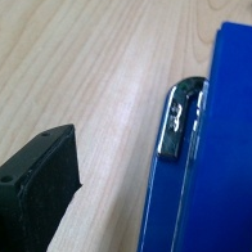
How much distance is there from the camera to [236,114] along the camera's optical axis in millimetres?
92

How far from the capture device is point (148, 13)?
186 millimetres

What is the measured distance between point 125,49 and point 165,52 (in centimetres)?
2.5

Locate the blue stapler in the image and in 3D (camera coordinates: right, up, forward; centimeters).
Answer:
[223, 174], at (3.2, -1.6, 8.9)

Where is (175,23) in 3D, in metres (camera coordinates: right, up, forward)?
(0.032, 0.066, 0.181)

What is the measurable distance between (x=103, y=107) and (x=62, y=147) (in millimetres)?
74

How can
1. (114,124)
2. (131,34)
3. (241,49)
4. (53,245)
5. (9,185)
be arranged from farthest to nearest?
(131,34) → (114,124) → (53,245) → (241,49) → (9,185)

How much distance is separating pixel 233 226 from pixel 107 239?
0.065 metres

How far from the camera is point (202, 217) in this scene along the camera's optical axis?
8.8 centimetres

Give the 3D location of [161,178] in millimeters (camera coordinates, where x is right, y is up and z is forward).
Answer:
(17, -24, 127)

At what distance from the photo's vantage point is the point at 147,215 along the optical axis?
12.3 cm

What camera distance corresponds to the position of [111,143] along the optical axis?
0.493ft

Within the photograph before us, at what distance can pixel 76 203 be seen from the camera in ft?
0.456

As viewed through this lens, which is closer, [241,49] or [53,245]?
[241,49]

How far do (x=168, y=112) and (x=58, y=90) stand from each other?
0.228 feet

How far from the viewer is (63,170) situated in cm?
8.9

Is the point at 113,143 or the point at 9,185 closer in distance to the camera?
the point at 9,185

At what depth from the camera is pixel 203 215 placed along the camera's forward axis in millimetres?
88
